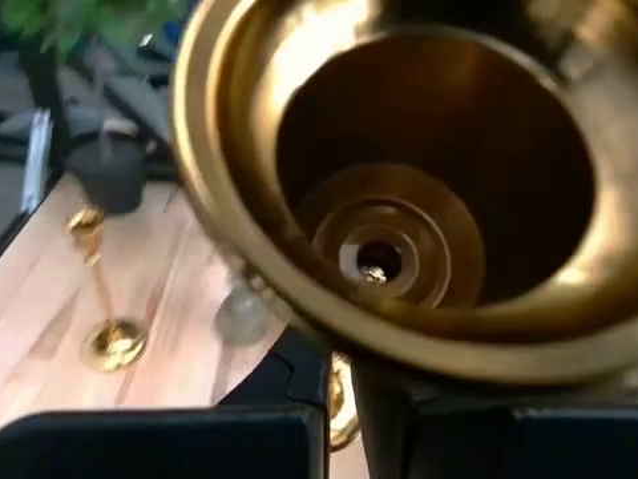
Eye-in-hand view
Give me the depth of the point at (582, 218). Reply in plain English. Depth: 88mm.
the point at (201, 329) or the point at (254, 248) nearer to camera
Reply in plain English. That would be the point at (254, 248).
Camera-to-point at (110, 339) range? Reply in plain English. Close to 489mm.
Farther one, the point at (77, 305) or the point at (537, 141)? Reply in plain English. My answer is the point at (77, 305).
Camera distance of the point at (114, 165)? Reply in plain English. It's roughly 616mm from the lens.
Compute the norm of the vector from the point at (77, 305) to the point at (114, 165). Reply in plain English. Estimated: 210mm.
